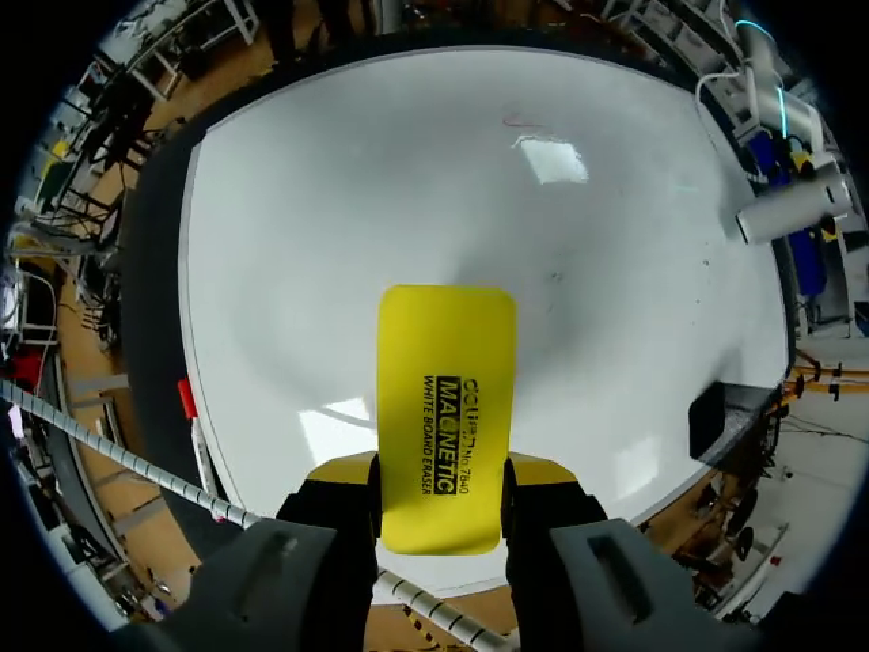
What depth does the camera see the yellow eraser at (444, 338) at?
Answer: 9 centimeters
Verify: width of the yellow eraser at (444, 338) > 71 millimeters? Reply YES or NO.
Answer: NO
